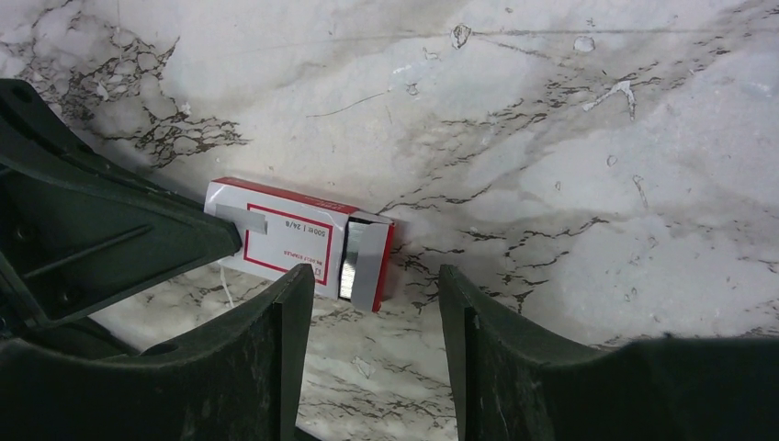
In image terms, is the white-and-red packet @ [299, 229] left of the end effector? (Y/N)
Y
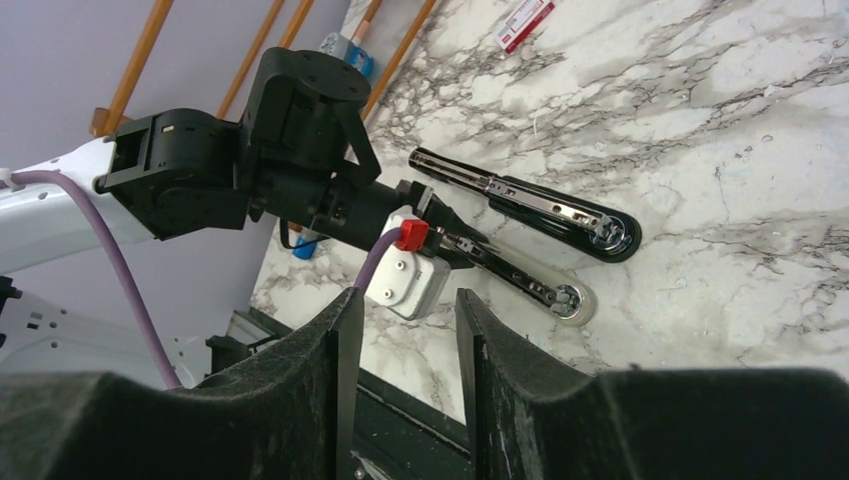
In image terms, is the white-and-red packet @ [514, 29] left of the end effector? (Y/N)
N
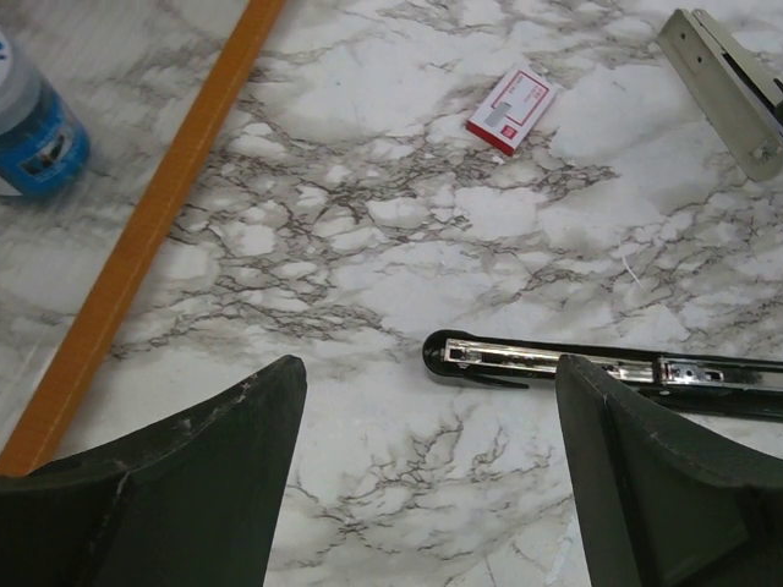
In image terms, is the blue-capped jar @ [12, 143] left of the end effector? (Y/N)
Y
